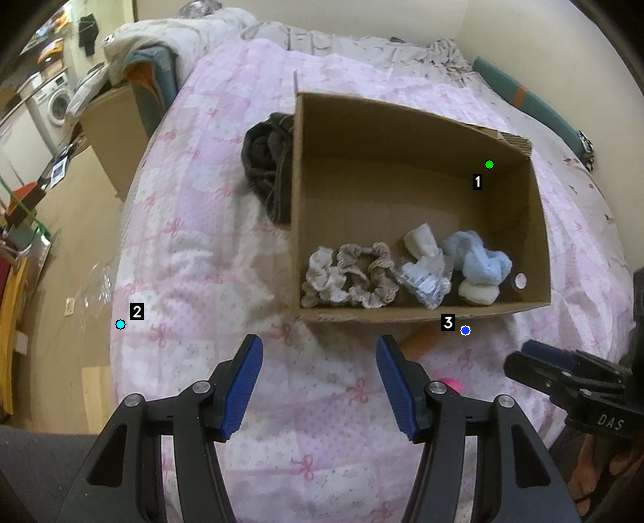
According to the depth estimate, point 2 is 21.4 centimeters from the camera.
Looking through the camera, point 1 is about 23.9 centimeters away.
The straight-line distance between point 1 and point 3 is 20.9 centimeters.
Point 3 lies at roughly 23.7 centimeters from the camera.
